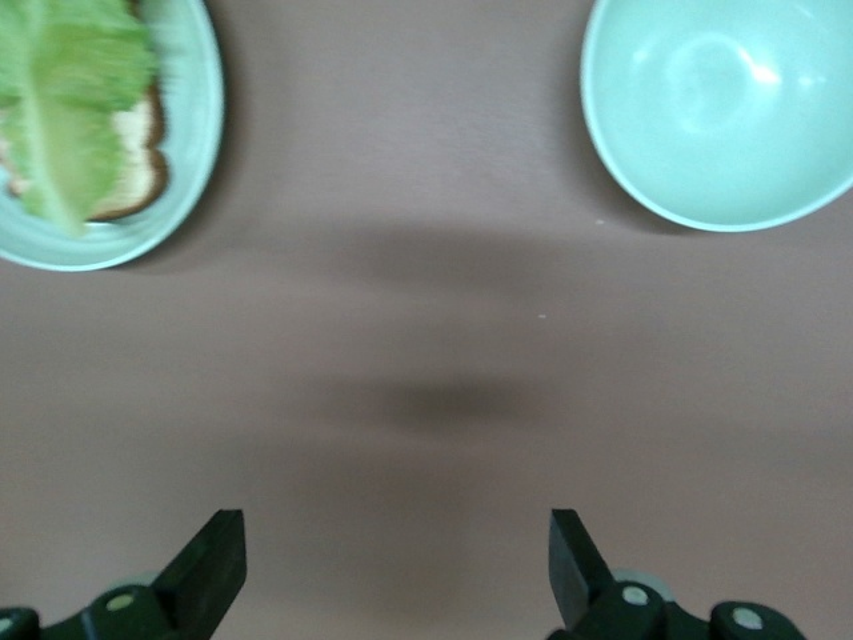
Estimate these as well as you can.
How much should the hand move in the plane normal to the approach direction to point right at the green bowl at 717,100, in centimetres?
right 15.2 cm, up 16.5 cm
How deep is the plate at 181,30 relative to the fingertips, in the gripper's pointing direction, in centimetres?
about 12.2 cm
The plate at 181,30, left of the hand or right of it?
left
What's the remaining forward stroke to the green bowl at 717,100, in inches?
about 4.1 in
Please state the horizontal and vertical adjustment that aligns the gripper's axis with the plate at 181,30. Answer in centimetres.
left 12.0 cm, up 20.7 cm
